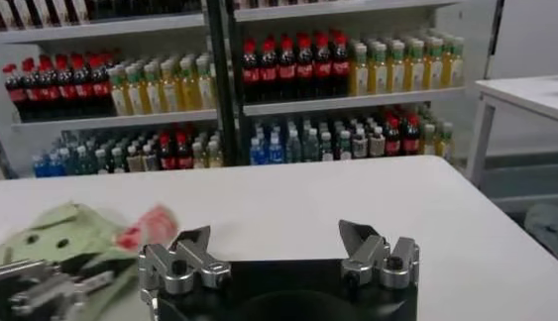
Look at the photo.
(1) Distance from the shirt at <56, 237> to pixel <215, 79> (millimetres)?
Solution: 867 mm
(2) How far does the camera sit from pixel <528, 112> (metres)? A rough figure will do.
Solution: 0.95 m
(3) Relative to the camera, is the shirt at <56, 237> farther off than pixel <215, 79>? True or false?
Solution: false
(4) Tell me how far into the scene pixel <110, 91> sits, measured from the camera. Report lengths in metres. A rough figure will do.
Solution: 1.30 m
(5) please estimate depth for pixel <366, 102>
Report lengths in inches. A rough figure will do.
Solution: 51 in
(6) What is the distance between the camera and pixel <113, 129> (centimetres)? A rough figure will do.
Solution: 157 cm
